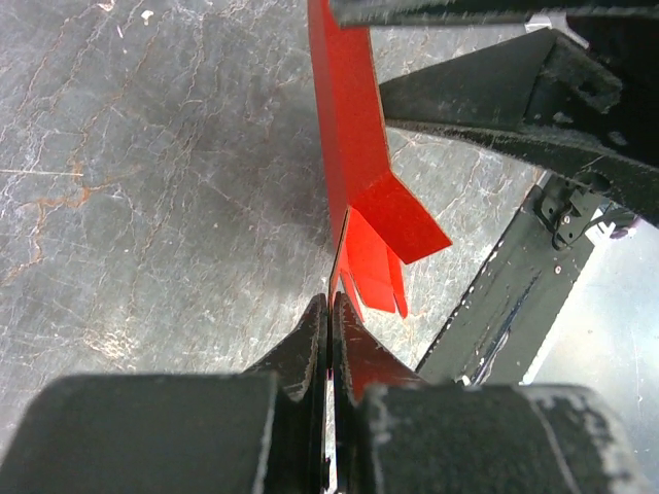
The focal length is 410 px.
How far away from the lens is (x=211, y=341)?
30.1 cm

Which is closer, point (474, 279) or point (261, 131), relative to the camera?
point (261, 131)

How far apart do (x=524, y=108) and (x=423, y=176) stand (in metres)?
0.26

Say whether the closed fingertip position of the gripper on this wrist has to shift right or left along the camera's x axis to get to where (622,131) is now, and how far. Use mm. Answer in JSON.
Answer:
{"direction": "right", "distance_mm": 81}

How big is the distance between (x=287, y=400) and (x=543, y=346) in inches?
18.15

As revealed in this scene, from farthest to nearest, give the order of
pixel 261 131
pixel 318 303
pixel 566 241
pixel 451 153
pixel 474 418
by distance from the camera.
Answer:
pixel 566 241
pixel 451 153
pixel 261 131
pixel 318 303
pixel 474 418

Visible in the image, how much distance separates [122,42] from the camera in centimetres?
27.7

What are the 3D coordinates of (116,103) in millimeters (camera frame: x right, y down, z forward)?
(-151, -100, 275)

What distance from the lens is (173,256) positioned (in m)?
0.29

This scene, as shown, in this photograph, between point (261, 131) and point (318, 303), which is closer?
point (318, 303)

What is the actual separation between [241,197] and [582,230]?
0.38 metres

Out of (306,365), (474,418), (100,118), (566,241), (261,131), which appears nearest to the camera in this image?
(474,418)

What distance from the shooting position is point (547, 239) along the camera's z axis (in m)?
0.43

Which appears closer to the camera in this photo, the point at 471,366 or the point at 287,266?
the point at 287,266

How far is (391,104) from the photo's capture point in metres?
0.14

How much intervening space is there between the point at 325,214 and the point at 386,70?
143 millimetres

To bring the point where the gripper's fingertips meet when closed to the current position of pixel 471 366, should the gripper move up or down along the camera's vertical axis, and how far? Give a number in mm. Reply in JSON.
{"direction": "down", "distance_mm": 97}

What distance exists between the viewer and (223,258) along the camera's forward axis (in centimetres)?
30.4

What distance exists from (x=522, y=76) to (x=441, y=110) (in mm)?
28

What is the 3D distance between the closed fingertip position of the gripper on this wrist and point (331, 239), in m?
0.19

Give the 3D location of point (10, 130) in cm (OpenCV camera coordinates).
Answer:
(-20.5, -7.4, 25.2)

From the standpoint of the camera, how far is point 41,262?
0.26 meters

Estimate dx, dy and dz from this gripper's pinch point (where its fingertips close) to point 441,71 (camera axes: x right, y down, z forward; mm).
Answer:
(39, -82, -8)

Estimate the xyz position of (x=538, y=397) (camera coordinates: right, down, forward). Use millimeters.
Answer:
(16, 12, 33)

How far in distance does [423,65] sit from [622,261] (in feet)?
1.13

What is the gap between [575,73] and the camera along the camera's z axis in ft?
0.41

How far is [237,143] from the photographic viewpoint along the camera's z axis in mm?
308
